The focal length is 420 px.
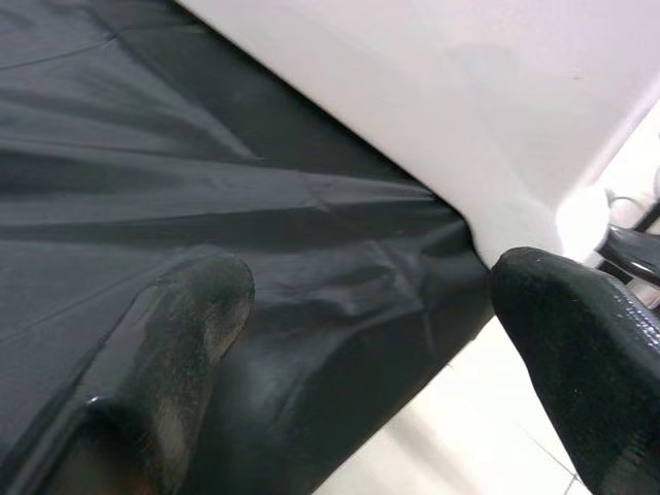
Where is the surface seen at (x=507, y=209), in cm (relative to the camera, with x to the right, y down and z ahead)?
(8.7, -1.8, 21.2)

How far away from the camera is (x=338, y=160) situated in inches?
9.63

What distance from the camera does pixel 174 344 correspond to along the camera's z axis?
0.212 feet

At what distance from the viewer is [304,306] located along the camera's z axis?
0.175 m

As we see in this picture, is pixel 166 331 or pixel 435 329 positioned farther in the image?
pixel 435 329

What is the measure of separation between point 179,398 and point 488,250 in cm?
19.8

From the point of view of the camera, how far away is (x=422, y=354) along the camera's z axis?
0.198 meters

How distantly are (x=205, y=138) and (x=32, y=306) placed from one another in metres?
0.128

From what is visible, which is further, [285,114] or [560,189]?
[285,114]

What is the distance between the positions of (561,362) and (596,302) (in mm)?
13

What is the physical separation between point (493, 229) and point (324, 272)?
98mm

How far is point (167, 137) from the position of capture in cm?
23.6

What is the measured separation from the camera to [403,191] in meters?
0.237

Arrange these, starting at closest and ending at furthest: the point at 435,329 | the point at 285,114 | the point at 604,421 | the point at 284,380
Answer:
the point at 604,421 < the point at 284,380 < the point at 435,329 < the point at 285,114

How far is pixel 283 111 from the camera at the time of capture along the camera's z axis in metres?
0.271

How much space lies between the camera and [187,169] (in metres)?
0.219

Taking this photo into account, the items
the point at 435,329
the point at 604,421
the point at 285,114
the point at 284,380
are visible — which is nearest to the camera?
the point at 604,421

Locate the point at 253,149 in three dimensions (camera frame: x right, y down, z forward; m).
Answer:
(-0.047, -0.055, 0.239)

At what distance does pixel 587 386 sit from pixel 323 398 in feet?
0.364

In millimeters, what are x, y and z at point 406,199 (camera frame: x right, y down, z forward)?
(40, -25, 233)

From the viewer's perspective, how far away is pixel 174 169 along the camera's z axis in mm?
218

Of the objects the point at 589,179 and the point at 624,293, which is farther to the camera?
the point at 589,179

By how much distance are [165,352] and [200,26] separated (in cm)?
35.1
